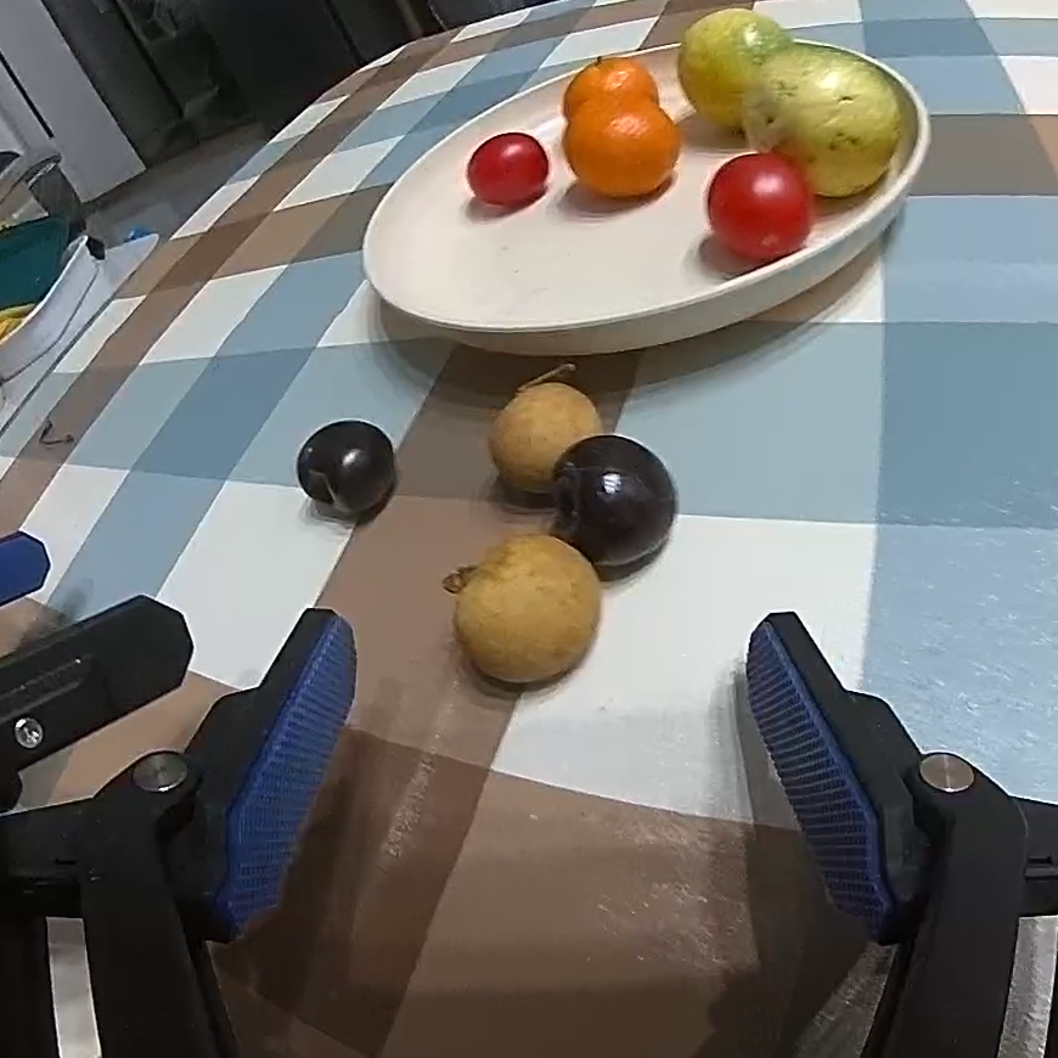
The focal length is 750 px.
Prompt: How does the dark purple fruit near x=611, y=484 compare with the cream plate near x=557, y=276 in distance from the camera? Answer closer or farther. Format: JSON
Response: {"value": "closer"}

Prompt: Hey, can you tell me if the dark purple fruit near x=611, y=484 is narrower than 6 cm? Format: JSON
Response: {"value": true}

